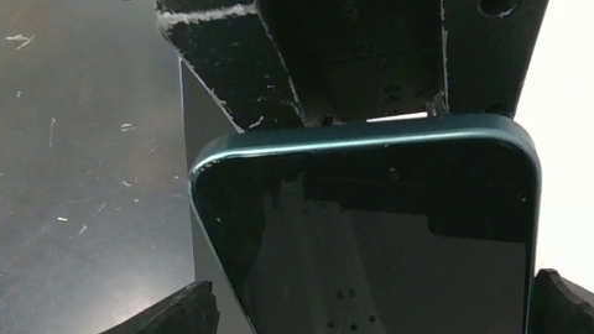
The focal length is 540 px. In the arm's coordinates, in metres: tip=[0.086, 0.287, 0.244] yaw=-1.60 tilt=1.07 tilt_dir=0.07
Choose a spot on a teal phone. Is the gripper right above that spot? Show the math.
Teal phone: at (366, 219)
Where the gripper would land: (372, 284)
Error right in the image ≈ 0.007 m
Error up in the image ≈ 0.010 m
Image right, in the arm's axes = (cos(yaw), sin(yaw)) = (cos(-1.60), sin(-1.60)) = (-0.029, -1.000)
Image up, in the arm's axes = (-sin(yaw), cos(yaw)) = (1.000, -0.029)
Move = error right × image right + error up × image up = 0.007 × (-0.029, -1.000) + 0.010 × (1.000, -0.029) = (0.010, -0.007) m
Target = tip + move = (0.086, 0.287) + (0.010, -0.007) = (0.096, 0.280) m
Distance to move = √(0.010² + (-0.007)²) = 0.012 m
Lined up (within 0.02 m)? 0.012 < 0.02, so yes
